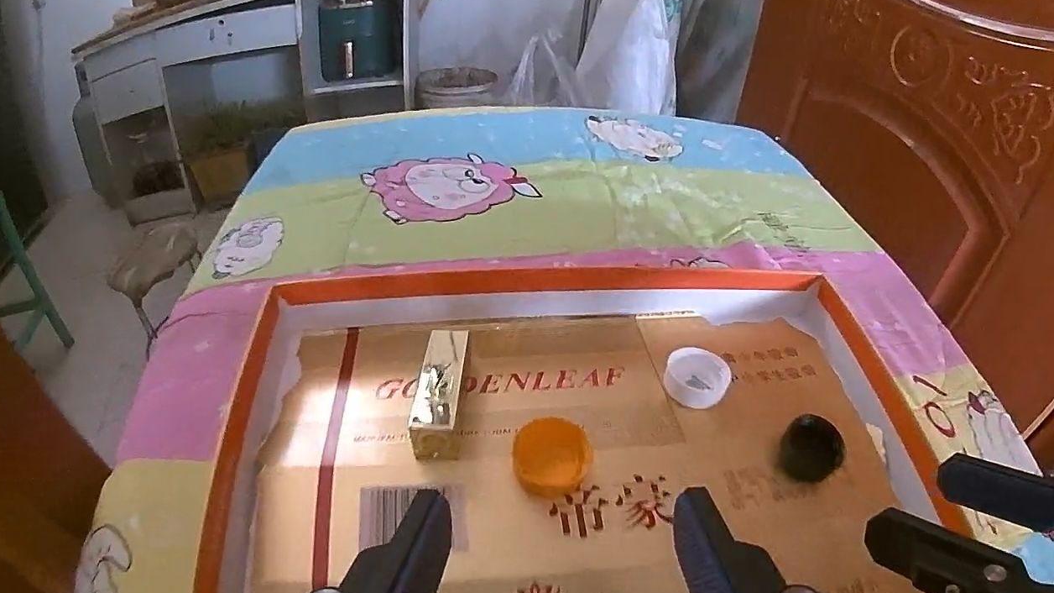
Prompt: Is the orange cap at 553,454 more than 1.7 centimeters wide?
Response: yes

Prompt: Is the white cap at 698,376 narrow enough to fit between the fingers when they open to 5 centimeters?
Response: yes

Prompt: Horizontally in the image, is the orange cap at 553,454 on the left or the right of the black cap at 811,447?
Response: left

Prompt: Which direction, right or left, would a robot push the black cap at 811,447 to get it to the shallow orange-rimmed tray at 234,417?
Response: left

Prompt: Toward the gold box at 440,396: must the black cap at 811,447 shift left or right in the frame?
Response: left

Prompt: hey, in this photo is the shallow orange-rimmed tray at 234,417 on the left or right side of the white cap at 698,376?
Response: left

